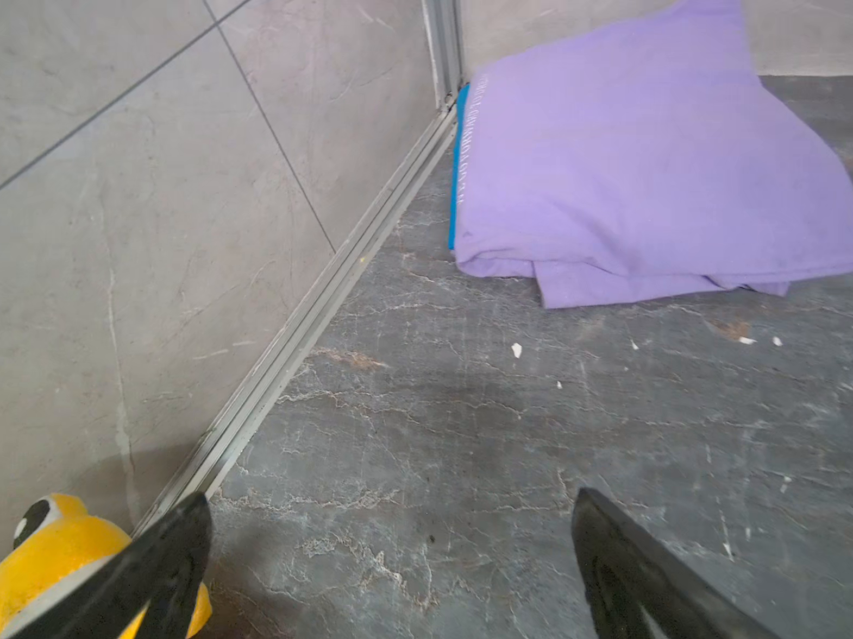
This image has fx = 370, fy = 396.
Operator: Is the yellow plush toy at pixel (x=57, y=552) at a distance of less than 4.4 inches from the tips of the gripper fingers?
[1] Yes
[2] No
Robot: 2
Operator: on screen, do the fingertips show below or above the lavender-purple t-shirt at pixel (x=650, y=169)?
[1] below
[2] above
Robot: 1
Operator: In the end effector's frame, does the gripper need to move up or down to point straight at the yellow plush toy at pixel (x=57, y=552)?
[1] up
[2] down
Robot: 2
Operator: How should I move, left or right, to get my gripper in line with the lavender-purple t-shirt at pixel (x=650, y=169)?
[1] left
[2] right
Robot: 2
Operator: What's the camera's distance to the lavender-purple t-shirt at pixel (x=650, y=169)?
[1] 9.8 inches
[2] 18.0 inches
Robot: 1
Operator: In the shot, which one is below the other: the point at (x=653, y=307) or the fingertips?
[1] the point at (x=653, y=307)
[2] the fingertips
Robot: 2
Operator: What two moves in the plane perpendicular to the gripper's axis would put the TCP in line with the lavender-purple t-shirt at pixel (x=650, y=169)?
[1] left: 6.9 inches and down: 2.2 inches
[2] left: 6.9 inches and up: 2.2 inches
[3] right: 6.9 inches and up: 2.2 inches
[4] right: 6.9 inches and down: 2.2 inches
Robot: 3
